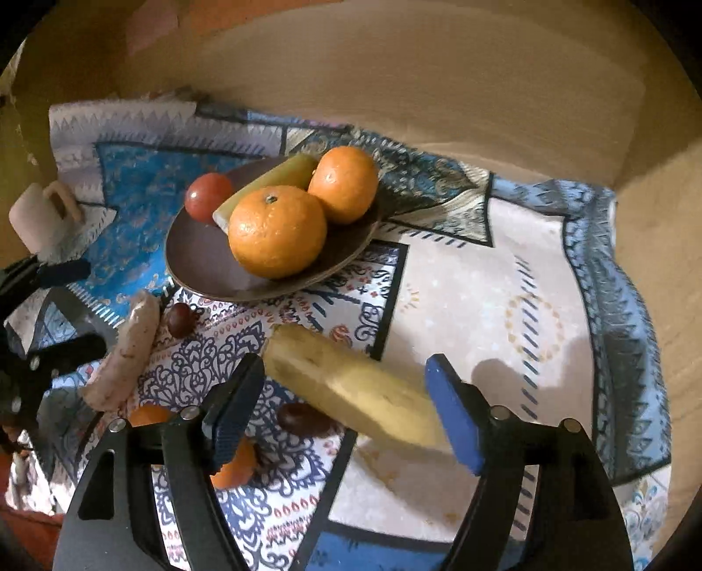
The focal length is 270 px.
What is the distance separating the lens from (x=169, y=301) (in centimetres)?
19.2

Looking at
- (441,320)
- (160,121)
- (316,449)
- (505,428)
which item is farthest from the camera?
(160,121)

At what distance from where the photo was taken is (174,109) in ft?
0.725

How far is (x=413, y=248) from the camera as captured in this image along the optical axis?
0.208 m

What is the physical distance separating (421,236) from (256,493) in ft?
0.709

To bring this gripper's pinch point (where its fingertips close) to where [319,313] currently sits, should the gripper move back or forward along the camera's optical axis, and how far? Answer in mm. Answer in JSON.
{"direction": "forward", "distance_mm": 47}

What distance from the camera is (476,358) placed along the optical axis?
0.152 metres

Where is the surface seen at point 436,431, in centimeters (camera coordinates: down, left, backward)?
(6.0, -4.0, -10.1)

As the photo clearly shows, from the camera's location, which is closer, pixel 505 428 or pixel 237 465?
pixel 505 428

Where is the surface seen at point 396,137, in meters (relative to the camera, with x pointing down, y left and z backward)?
(-0.168, -0.058, -0.260)

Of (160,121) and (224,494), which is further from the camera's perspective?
(160,121)

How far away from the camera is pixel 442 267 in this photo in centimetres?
19.5

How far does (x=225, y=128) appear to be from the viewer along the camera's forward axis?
0.272 m

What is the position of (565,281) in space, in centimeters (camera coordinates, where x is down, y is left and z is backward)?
(-0.9, -19.8, -18.2)

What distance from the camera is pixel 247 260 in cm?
16.3

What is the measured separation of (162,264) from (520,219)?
1.180ft

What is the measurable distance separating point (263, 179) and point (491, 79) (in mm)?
235

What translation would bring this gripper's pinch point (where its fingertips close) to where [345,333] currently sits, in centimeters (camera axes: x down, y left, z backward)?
(-1.0, 0.0, -4.1)

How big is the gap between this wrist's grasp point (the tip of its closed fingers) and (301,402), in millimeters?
34

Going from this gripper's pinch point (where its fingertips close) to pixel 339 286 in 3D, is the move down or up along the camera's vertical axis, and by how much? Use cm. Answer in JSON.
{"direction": "up", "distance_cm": 4.0}

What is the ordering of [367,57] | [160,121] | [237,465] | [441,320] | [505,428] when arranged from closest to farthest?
[505,428]
[237,465]
[441,320]
[367,57]
[160,121]

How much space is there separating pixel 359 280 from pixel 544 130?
24.2 cm

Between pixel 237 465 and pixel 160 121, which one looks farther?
pixel 160 121

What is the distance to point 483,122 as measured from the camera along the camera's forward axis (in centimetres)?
20.7

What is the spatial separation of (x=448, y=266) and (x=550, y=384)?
117mm

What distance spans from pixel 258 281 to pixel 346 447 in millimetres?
125

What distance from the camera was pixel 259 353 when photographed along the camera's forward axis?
0.528 ft
